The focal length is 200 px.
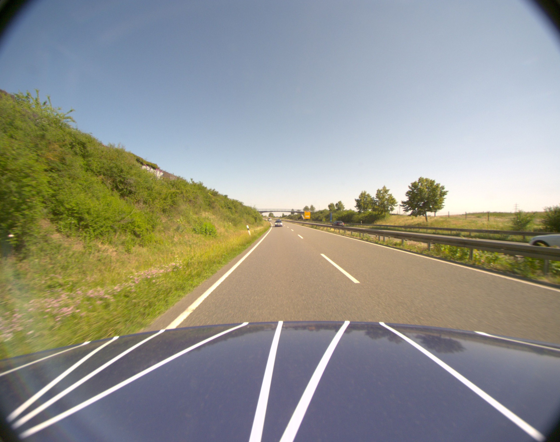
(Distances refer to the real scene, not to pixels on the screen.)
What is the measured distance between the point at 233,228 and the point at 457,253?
79.0ft

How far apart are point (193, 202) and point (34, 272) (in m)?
18.0

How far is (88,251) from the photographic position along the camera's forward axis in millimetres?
6830

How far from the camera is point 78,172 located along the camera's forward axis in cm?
855

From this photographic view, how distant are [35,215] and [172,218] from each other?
9.57 meters

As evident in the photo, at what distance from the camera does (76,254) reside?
6.49m

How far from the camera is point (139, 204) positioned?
41.7 feet

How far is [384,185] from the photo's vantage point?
148ft

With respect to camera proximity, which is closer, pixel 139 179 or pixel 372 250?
pixel 372 250

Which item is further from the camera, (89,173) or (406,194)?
(406,194)

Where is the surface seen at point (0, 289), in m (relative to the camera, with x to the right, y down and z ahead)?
(-6.08, 1.43, 4.26)

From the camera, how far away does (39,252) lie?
18.5ft

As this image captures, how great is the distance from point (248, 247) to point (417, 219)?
35.8m

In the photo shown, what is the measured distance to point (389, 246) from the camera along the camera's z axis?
11800 mm

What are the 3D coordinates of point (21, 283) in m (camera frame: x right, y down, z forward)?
(-6.07, 1.40, 4.59)

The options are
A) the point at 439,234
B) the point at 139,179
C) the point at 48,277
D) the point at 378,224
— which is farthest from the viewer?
the point at 378,224

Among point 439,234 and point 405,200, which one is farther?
point 405,200

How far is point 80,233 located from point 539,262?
14.5 m

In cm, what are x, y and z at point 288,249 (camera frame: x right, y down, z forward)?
(40, 150, 1124)

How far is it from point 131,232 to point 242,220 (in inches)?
1132

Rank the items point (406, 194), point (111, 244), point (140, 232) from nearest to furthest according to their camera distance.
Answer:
1. point (111, 244)
2. point (140, 232)
3. point (406, 194)

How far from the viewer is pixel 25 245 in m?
4.90

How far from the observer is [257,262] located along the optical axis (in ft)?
26.6
